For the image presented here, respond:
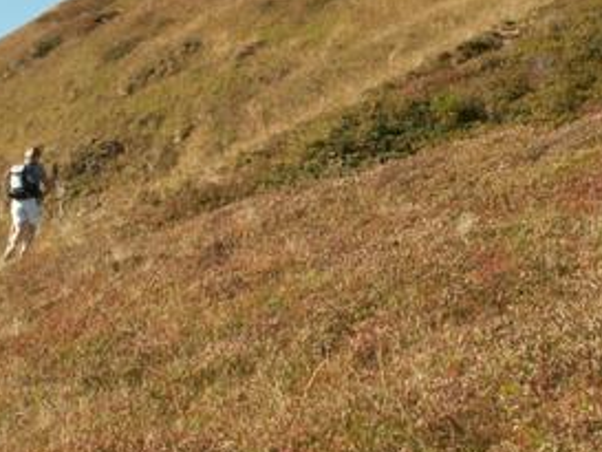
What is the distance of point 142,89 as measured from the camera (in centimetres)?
4052

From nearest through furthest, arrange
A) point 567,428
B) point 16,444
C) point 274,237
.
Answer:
1. point 567,428
2. point 16,444
3. point 274,237

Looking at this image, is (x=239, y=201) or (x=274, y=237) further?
(x=239, y=201)

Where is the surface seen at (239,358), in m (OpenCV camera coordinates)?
(-0.67, 1.43, 10.40)

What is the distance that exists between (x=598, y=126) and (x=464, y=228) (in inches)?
222

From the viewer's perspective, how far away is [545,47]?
23.7 meters

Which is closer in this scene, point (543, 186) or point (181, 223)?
point (543, 186)

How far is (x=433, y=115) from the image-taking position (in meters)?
22.6

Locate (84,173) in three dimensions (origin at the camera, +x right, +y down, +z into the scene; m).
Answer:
(-7.90, -1.95, 34.88)

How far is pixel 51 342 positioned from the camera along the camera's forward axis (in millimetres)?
12769

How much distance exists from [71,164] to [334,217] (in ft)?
71.8

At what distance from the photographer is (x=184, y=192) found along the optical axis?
22519 mm

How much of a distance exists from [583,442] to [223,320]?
5.98 meters

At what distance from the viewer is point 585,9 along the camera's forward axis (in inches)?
990

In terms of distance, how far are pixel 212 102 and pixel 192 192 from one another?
13664 millimetres

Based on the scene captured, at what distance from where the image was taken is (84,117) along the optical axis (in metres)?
40.2

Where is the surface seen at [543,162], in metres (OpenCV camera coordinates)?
(3.96, -1.05, 15.53)

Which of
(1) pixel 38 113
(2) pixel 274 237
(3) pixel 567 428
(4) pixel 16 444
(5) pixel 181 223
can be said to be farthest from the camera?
(1) pixel 38 113

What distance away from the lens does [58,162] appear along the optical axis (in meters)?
36.4

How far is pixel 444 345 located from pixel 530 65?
1559cm

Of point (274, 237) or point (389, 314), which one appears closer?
point (389, 314)

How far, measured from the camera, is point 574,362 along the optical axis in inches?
306

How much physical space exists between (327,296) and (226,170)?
12546 millimetres
